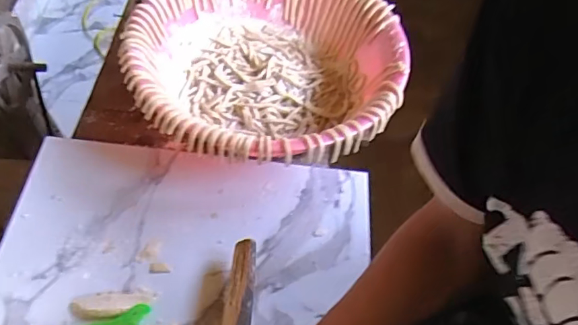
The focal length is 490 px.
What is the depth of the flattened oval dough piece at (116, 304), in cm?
61.2
